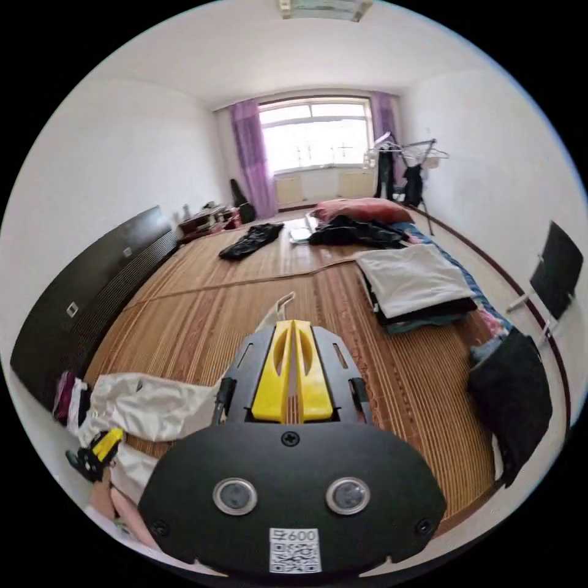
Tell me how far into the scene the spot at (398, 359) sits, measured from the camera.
Approximately 52.0 cm.

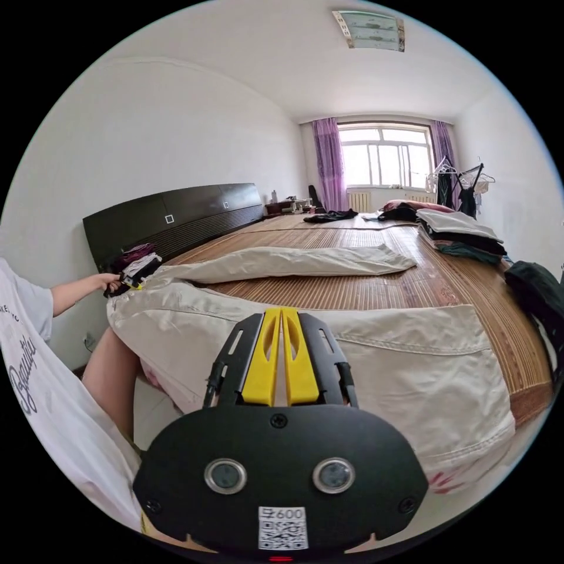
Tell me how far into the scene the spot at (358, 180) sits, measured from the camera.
Approximately 401.4 cm.

